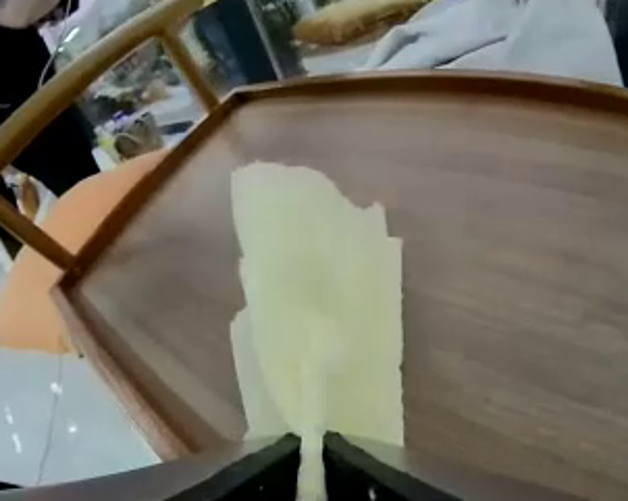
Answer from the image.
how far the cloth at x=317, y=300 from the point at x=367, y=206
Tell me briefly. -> I'd say 2.6 inches.
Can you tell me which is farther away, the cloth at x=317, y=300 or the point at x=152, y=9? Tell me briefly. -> The point at x=152, y=9 is the farther one.
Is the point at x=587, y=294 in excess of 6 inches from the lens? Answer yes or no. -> No.
